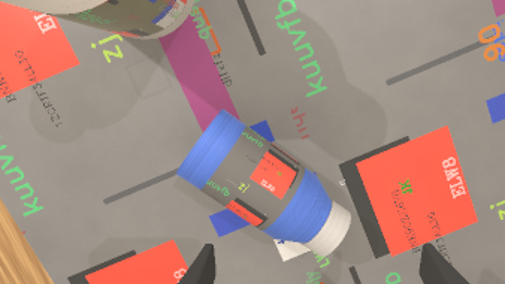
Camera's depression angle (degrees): 80
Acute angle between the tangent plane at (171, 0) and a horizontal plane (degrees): 90
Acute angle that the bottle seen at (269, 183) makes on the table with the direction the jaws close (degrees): 37
